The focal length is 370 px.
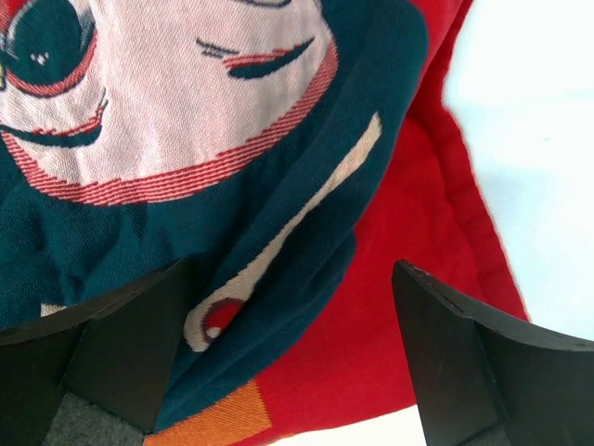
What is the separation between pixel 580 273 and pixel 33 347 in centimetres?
29.7

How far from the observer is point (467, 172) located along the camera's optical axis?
0.220 metres

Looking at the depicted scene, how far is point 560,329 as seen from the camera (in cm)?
25.1

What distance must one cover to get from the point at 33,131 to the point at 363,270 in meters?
0.157

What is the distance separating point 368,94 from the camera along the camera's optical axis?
0.140 meters

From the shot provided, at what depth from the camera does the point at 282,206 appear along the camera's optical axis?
0.439 ft

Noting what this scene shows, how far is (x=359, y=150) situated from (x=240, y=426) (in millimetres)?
134

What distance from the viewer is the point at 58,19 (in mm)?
142

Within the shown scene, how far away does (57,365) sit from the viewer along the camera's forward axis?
69 mm

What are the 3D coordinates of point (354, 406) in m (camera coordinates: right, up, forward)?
(0.025, -0.094, 0.184)

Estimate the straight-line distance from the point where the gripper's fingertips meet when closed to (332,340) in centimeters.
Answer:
4.9

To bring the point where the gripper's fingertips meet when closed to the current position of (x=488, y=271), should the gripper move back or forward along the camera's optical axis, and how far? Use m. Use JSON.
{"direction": "forward", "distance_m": 0.079}

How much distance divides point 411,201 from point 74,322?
0.564 ft

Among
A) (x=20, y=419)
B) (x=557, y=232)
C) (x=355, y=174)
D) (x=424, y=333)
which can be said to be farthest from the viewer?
(x=557, y=232)

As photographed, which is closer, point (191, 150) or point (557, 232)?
point (191, 150)

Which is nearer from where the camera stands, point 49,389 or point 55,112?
point 49,389

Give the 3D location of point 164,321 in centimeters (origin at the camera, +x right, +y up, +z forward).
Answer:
(-4.6, -3.3, 11.9)

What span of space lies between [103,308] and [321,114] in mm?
105

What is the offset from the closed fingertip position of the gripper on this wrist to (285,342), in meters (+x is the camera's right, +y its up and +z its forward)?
(-0.003, -0.032, 0.004)

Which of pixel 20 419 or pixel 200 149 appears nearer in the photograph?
pixel 20 419

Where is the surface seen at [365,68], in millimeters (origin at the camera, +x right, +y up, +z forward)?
(23, 60, 142)

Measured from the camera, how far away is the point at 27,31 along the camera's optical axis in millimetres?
144

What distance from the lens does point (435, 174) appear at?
21.9 centimetres

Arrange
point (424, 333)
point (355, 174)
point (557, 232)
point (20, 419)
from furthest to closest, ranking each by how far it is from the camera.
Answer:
1. point (557, 232)
2. point (355, 174)
3. point (424, 333)
4. point (20, 419)

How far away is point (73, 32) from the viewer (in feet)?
0.466

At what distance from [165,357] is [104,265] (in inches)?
2.16

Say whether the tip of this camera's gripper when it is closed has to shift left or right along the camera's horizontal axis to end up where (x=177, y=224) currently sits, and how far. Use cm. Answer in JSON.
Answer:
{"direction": "left", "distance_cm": 4.4}
